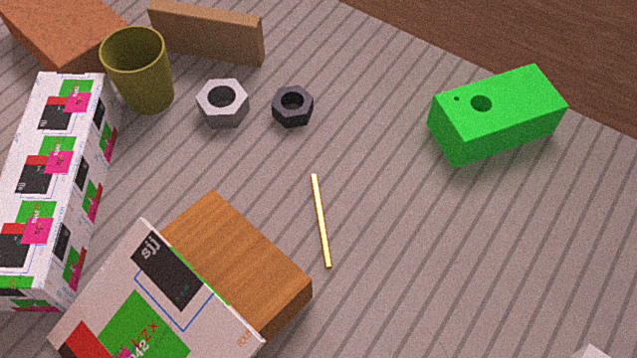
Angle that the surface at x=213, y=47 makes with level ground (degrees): 90 degrees
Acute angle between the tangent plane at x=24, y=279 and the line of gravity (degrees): 90 degrees
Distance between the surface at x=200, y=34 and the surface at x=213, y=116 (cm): 8 centimeters
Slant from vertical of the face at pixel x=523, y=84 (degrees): 90 degrees
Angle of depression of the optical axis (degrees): 59 degrees
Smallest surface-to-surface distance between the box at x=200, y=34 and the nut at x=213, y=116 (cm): 3 centimeters
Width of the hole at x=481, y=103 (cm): 2 centimeters
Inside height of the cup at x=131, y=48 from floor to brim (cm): 6 centimeters
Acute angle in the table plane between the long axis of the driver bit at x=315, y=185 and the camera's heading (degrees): 9 degrees
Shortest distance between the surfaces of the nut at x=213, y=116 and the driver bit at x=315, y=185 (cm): 8 centimeters
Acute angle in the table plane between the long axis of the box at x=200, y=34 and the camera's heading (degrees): 78 degrees
